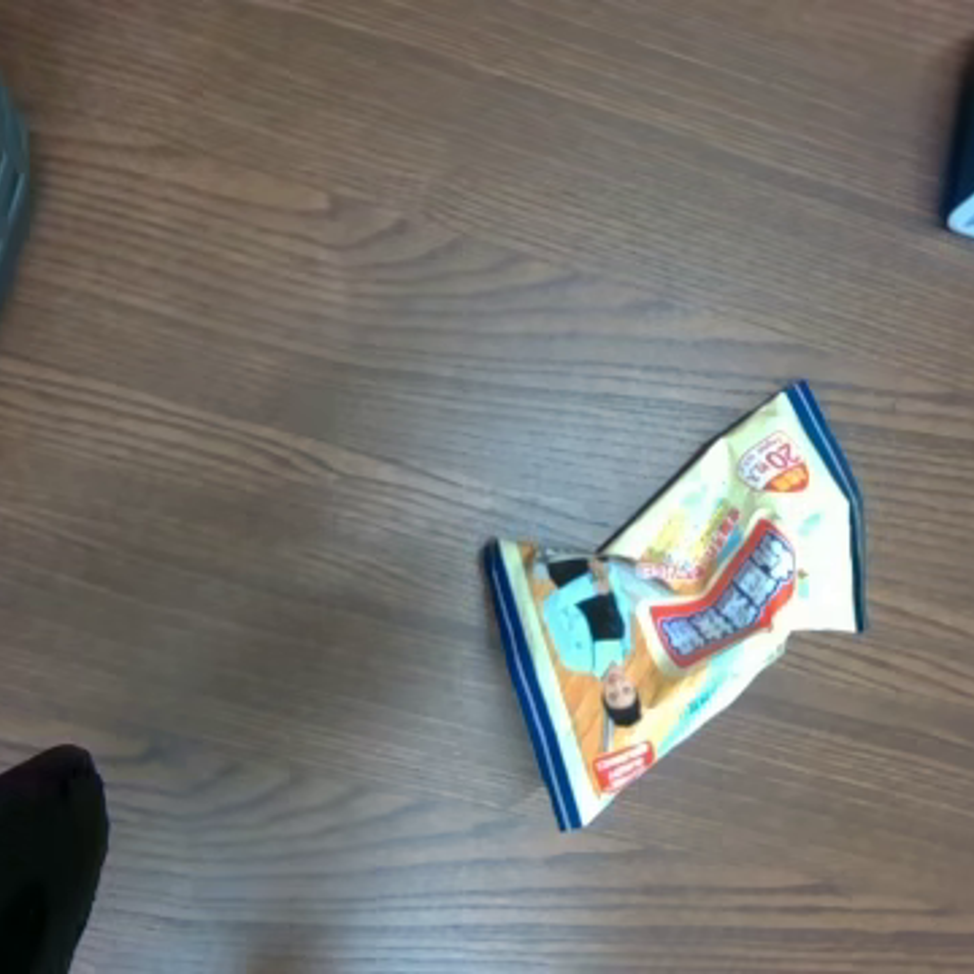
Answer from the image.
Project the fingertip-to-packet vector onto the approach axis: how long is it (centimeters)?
28.0 centimeters.
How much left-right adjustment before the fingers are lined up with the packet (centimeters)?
Right by 4.5 centimeters.
